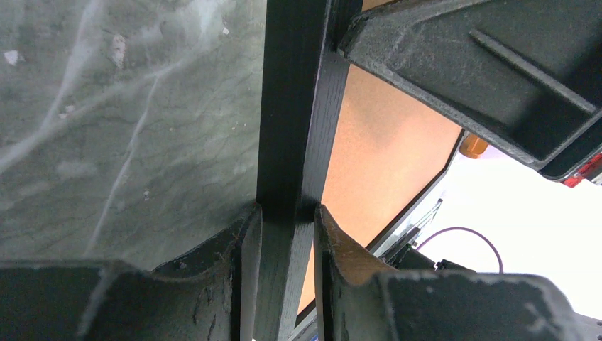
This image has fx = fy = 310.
Q: Let me know whether the spot at pixel 310,72 is farther from the camera than 0.2 m. (Y/N)
A: N
Q: The spot at pixel 418,60 — depth?
A: 0.089 m
Q: The spot at pixel 569,296 — depth?
A: 0.654 m
